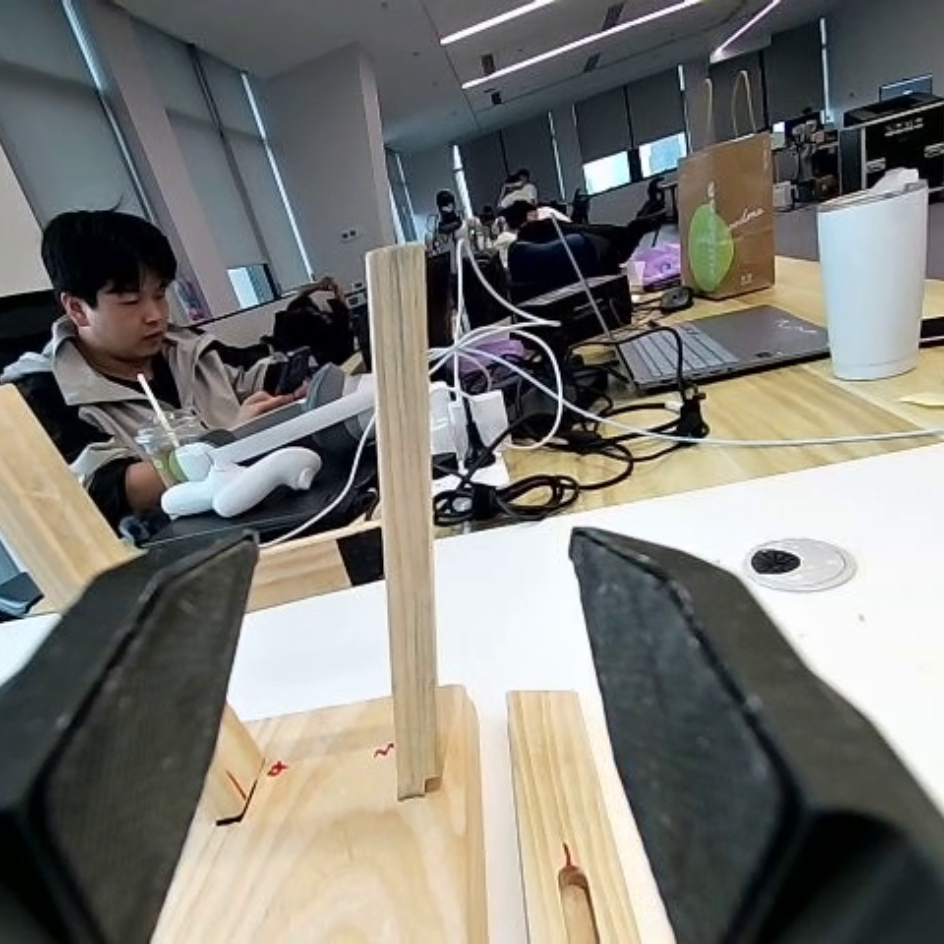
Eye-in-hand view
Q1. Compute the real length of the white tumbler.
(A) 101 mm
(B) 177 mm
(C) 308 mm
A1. (B)

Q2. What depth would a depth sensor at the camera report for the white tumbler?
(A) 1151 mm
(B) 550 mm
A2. (B)

